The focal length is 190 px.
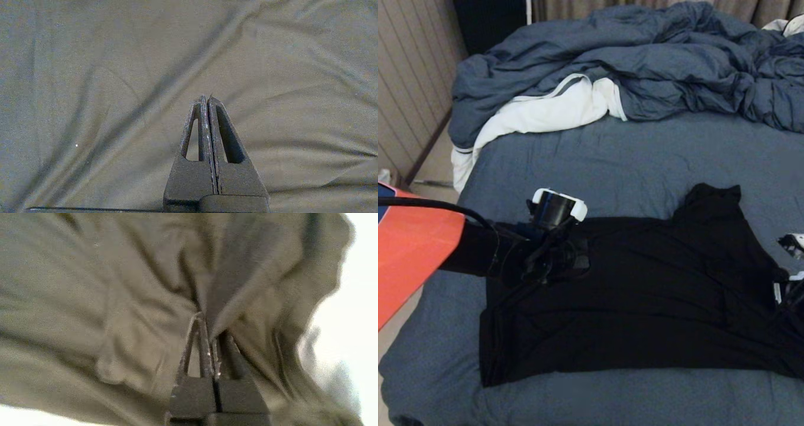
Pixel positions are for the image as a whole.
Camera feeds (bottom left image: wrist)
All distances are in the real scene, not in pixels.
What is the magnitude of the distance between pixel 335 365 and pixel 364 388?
36 mm

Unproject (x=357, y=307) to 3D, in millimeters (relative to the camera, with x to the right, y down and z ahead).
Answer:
(141, -10, 158)

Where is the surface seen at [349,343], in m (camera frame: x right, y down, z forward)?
(0.140, 0.021, 0.165)

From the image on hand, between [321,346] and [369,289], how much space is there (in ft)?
0.193

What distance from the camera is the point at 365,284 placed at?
0.153 metres

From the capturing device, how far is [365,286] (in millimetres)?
154

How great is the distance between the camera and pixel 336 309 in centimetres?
15.9

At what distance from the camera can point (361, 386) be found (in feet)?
0.554

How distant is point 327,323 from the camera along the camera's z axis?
161 millimetres

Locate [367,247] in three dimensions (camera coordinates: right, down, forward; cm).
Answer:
(13.8, -5.7, 14.7)

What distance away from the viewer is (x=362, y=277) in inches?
6.00

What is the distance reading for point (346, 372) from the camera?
0.167 m

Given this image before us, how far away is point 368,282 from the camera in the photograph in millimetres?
153

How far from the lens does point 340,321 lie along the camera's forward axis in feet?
0.532
